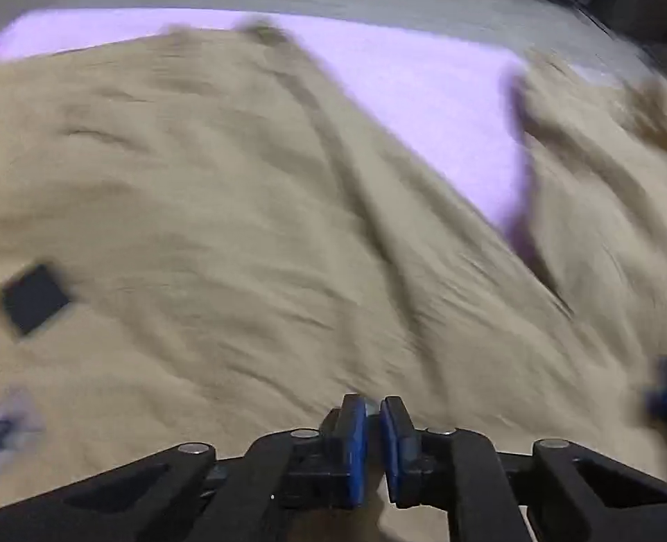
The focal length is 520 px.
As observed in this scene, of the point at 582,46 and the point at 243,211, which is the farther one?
the point at 582,46

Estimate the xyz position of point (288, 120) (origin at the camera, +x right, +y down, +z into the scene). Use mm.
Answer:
(-24, -78, 262)

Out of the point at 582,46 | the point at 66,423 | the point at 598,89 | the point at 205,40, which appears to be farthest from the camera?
the point at 582,46

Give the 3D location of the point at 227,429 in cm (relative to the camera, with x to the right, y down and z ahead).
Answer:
(-3.3, 4.8, 15.2)

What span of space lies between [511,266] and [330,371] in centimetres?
9.9

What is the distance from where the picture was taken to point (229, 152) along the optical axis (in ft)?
0.781

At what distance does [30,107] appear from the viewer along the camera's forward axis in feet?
0.794

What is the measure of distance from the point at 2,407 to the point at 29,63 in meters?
0.237

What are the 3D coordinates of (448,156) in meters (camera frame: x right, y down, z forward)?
(0.060, -0.061, 0.263)

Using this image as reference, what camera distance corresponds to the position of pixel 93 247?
18.8cm

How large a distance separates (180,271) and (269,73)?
15.8cm

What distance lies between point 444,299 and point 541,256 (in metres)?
0.062

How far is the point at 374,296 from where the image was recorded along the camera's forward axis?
0.641ft

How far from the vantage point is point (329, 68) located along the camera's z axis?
305mm

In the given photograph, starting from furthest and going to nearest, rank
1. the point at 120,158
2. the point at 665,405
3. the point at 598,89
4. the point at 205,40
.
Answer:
1. the point at 598,89
2. the point at 205,40
3. the point at 120,158
4. the point at 665,405

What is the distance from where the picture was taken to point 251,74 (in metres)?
0.288

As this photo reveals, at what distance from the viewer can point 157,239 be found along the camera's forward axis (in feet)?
0.644

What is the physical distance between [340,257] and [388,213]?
0.037 m

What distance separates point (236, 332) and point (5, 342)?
0.279 feet

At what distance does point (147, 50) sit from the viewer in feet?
0.959

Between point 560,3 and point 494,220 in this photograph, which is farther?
point 560,3

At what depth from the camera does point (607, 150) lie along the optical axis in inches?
12.23

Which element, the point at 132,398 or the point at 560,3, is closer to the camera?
the point at 132,398
